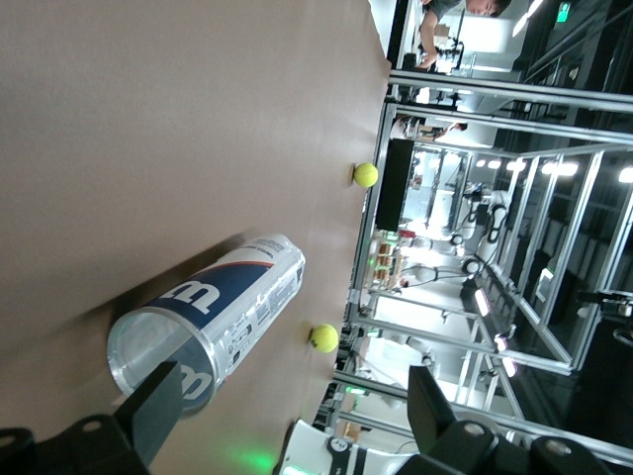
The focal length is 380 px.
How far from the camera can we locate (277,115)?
43.6 cm

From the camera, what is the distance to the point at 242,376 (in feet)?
1.64

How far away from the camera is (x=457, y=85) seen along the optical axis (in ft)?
4.15

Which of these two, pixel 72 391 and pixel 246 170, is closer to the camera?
pixel 72 391

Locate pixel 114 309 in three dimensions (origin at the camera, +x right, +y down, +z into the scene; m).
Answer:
(-0.128, 0.042, 0.238)

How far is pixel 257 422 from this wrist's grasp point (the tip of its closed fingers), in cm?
50.4

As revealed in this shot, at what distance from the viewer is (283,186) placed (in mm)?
506

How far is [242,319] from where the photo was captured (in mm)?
268

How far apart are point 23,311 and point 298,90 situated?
40.0cm

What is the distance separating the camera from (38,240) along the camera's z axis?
178 millimetres

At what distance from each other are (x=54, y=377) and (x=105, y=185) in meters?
0.11

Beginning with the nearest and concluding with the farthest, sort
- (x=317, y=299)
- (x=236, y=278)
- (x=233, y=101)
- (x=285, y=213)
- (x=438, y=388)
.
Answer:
(x=438, y=388)
(x=236, y=278)
(x=233, y=101)
(x=285, y=213)
(x=317, y=299)

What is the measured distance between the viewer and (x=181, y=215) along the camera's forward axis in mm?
289

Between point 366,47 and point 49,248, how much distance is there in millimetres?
854

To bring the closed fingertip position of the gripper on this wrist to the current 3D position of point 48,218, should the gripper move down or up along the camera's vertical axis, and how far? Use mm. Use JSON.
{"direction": "up", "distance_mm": 73}

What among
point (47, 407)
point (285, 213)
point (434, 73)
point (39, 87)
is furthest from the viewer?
point (434, 73)

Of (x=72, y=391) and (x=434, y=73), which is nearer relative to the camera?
(x=72, y=391)

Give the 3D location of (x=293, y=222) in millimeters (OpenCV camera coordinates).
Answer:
(-40, -30, 587)

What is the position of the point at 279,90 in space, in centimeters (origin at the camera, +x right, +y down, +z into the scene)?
(-4.5, -16.8, 42.5)

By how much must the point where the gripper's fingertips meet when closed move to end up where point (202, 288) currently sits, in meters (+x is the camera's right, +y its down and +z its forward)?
(-0.070, -0.030, 0.096)

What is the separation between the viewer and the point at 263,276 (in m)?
0.32

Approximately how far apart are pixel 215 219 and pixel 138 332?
0.430 ft

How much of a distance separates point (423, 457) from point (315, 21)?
1.729ft

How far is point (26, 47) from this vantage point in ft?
0.51

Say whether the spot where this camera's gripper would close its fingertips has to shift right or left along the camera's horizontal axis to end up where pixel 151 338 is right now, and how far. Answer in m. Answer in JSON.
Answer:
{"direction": "left", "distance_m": 0.098}

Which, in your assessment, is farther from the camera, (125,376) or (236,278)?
(236,278)

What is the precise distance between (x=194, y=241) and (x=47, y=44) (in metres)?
0.17
